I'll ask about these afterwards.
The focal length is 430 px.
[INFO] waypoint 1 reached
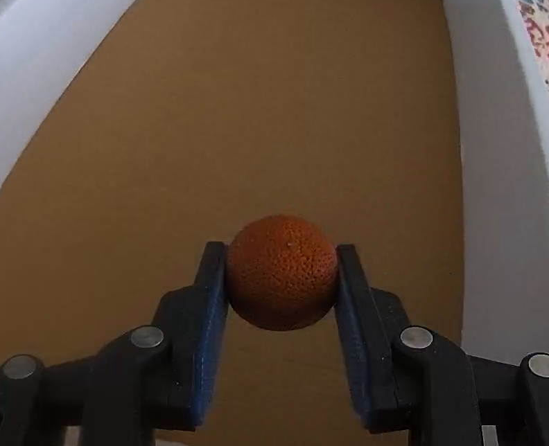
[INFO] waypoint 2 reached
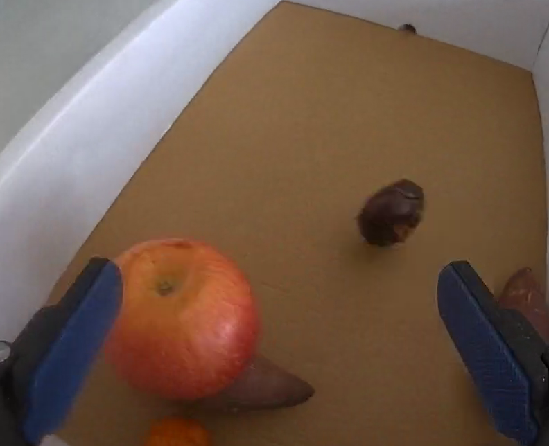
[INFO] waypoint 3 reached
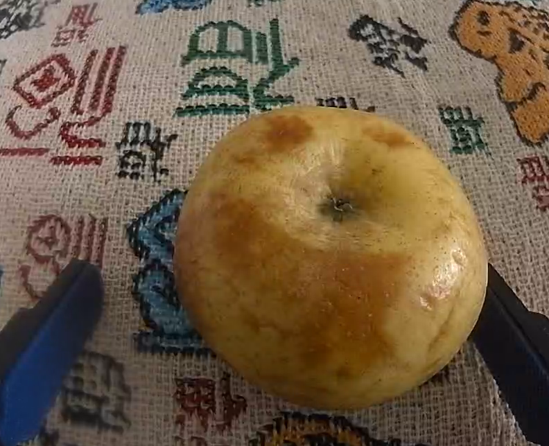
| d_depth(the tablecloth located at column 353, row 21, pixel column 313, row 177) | 86 millimeters. |
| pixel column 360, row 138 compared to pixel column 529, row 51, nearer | Pixel column 360, row 138. |
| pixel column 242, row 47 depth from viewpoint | 157 millimeters. |
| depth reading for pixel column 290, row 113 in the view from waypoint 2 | 313 millimeters. |
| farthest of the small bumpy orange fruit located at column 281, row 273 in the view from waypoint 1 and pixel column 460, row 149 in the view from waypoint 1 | Pixel column 460, row 149 in the view from waypoint 1. |
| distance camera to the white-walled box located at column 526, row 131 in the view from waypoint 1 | 184 millimeters. |
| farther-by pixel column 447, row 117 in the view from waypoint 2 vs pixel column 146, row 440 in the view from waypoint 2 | 141 millimeters. |
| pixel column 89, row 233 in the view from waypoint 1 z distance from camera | 222 millimeters. |
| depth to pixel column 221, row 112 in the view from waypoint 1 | 271 millimeters. |
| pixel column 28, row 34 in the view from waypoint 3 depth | 166 millimeters. |
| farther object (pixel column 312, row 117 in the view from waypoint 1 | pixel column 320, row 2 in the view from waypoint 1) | Pixel column 320, row 2 in the view from waypoint 1. |
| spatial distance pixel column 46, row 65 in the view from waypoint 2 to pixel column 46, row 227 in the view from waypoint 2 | 1363 millimeters. |
